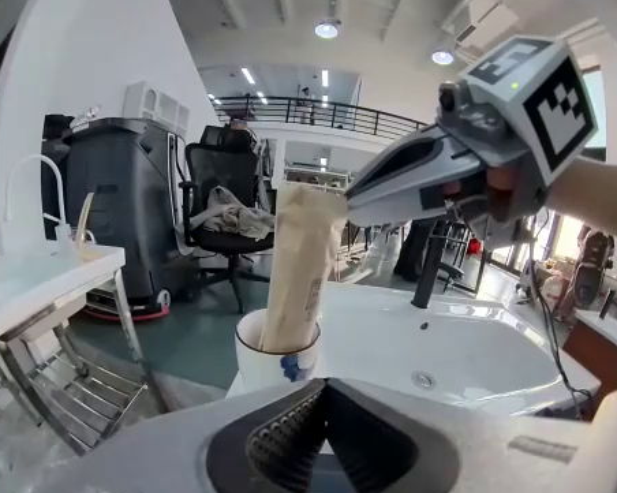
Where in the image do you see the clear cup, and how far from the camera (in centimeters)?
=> I don't see any clear cup in this image.
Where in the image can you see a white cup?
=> (268, 357)
